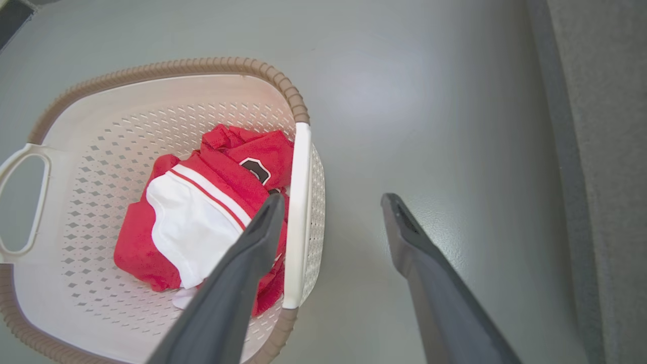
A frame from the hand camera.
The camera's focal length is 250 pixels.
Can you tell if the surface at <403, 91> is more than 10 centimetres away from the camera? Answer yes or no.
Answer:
yes
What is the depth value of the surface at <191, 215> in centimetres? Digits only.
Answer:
23.5
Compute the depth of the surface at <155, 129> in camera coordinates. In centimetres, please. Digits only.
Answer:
26.6
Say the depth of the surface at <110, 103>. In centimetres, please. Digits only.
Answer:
22.8
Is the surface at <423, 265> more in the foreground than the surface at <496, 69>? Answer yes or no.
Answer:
yes
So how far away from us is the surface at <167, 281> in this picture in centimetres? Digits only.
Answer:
25.9
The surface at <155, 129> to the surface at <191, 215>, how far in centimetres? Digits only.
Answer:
11.1
